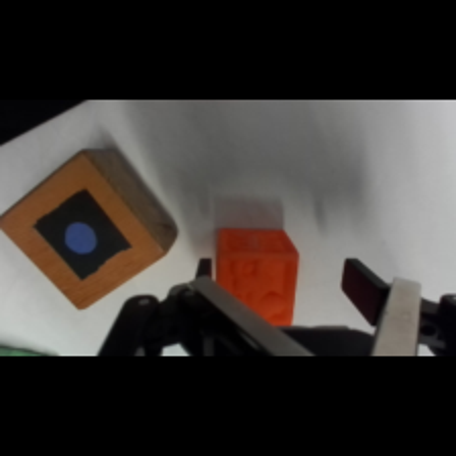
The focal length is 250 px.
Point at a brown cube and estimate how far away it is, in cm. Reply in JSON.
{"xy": [92, 226], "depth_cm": 16.6}
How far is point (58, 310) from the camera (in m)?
0.23
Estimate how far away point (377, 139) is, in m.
0.18
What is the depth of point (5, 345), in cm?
24.0
